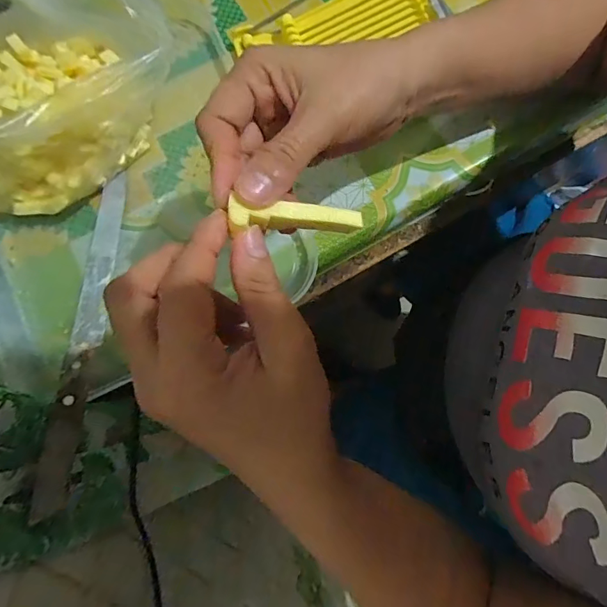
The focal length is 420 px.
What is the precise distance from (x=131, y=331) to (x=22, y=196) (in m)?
0.251

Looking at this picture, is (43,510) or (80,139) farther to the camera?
(80,139)

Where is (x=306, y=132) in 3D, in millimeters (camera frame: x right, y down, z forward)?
(3, -80, 191)

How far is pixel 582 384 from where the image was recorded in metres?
0.213

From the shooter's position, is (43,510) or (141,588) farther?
(141,588)

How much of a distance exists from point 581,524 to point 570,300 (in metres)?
0.117

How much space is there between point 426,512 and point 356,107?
0.241 m

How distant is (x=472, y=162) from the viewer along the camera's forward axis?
335mm

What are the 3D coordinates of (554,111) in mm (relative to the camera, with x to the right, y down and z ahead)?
(222, -170, 326)

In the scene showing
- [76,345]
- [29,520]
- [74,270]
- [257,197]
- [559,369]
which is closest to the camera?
[257,197]

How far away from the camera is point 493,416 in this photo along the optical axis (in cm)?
25.8

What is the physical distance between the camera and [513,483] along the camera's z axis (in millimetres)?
240

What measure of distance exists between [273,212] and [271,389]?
0.079 meters

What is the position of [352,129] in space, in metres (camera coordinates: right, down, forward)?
(0.026, -0.088, 0.201)

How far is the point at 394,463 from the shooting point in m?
0.488

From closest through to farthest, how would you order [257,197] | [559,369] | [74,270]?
[257,197] → [559,369] → [74,270]

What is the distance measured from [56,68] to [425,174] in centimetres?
29.7

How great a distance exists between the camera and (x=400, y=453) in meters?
0.496

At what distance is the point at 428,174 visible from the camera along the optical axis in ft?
1.110

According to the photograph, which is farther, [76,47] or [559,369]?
[76,47]

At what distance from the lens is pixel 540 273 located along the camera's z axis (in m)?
0.252

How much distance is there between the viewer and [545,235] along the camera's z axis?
26.1 cm

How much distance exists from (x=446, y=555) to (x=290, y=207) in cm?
22.2
